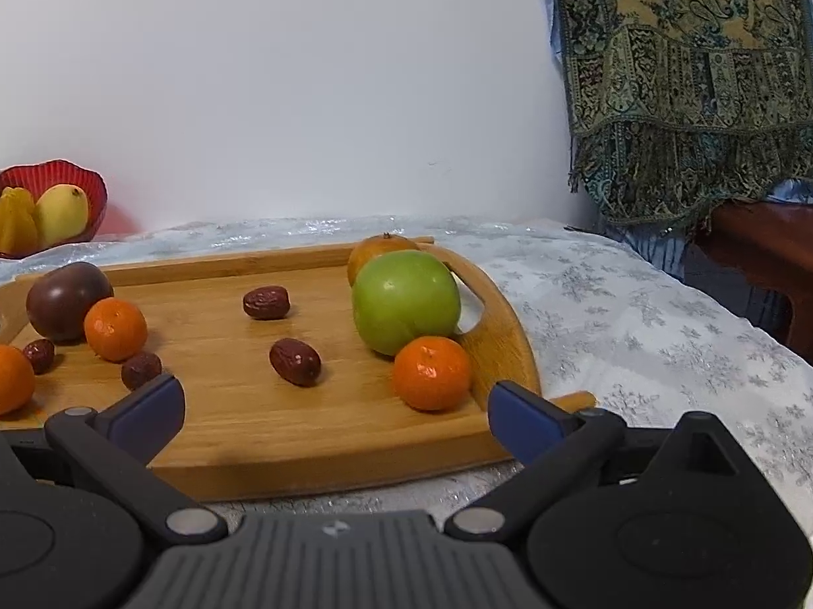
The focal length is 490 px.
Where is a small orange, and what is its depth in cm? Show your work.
Location: (433, 366)
Opposite edges: (392, 374), (471, 374)
Size in the image = 471 − 392 = 79 px
Real size ≈ 3.7 cm
Depth = focal length × real size / size in the image = 490 × 3.7 / 79 = 22.9 cm
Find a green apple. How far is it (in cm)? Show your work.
Location: (403, 295)
Opposite edges: (354, 317), (454, 280)
Size in the image = √((454 − 354)² + (317 − 280)²) = 107 px
Real size ≈ 5.7 cm
Depth = focal length × real size / size in the image = 490 × 5.7 / 107 = 26.1 cm
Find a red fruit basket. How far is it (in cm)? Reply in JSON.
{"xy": [37, 179], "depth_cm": 65.7}
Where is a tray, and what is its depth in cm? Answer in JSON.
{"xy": [367, 441], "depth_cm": 18.0}
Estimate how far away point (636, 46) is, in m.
0.532
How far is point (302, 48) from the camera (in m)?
0.667
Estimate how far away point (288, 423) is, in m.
0.221
